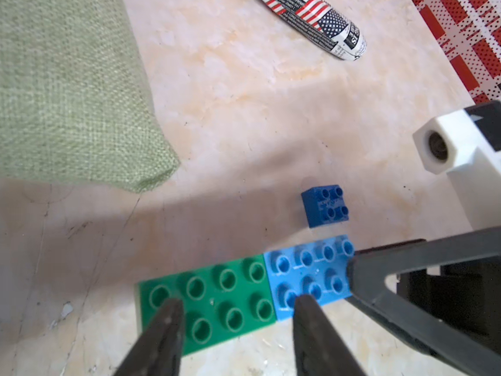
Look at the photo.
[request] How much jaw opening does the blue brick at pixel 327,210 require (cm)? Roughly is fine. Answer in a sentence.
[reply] The span of the blue brick at pixel 327,210 from edge to edge is 3 cm.
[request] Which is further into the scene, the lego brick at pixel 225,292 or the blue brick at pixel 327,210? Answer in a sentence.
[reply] When the lego brick at pixel 225,292 and the blue brick at pixel 327,210 are compared by camera distance, the farther is the blue brick.
